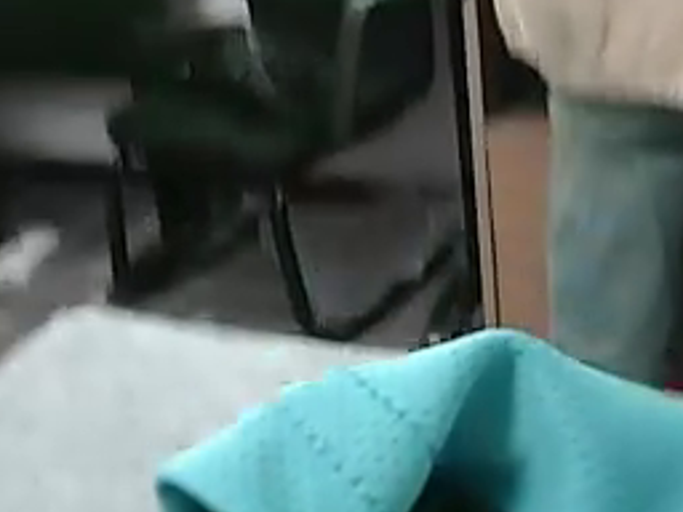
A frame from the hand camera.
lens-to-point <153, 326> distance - 2.5ft
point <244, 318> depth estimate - 7.4ft
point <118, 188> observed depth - 7.9ft
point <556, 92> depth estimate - 3.8ft
